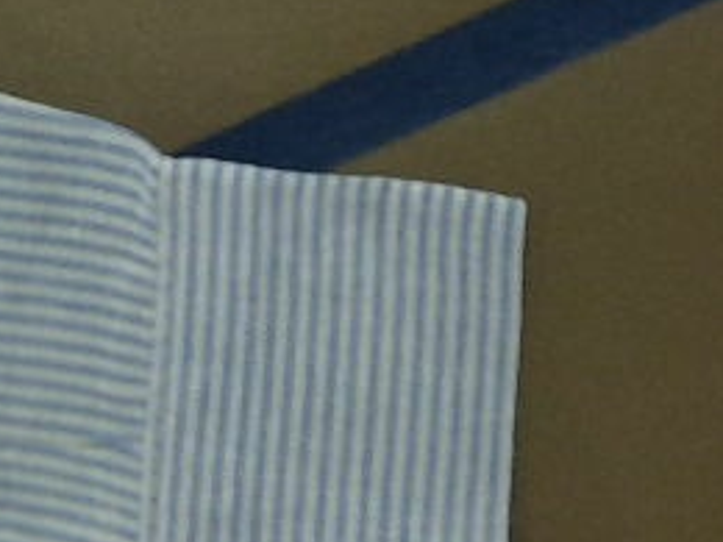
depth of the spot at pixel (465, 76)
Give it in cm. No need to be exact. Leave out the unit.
16
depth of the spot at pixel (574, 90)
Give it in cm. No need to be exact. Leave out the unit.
16
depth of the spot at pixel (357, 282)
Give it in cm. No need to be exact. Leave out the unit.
16
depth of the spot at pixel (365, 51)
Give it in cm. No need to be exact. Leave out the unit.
16
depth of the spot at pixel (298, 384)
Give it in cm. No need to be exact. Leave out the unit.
16
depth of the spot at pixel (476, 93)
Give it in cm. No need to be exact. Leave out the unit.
16
